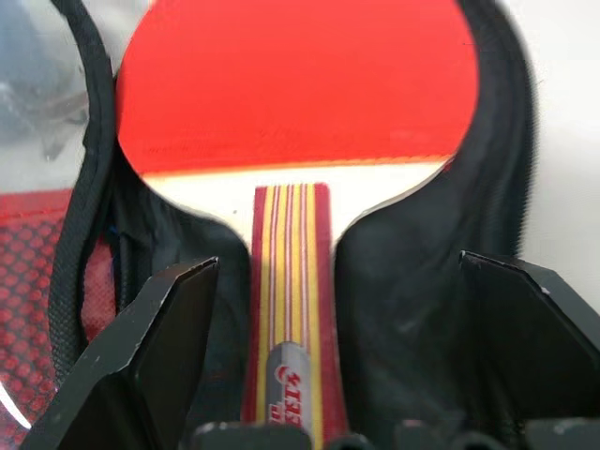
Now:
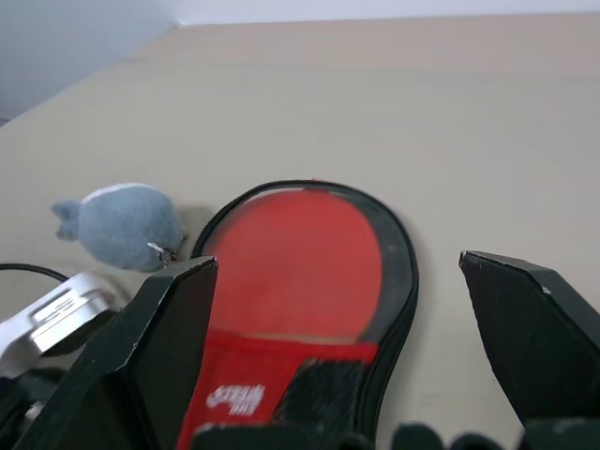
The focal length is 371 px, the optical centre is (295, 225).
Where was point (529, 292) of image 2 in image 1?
on the gripper
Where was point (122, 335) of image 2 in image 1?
on the gripper
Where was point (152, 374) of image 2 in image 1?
on the gripper
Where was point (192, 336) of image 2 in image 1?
on the gripper
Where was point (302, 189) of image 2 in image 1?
out of view
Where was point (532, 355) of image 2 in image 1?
on the gripper
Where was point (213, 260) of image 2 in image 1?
on the gripper
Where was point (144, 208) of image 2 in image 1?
out of view
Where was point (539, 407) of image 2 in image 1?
on the gripper
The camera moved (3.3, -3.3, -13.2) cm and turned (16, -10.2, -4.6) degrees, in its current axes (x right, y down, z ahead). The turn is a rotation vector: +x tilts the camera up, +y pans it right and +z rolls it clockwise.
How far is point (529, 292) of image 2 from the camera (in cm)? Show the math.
In image 1: it moves with the camera, so can't triangulate
Estimated depth ≈ 7.4 cm
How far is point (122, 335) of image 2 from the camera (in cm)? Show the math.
In image 1: it moves with the camera, so can't triangulate
Estimated depth ≈ 6.3 cm
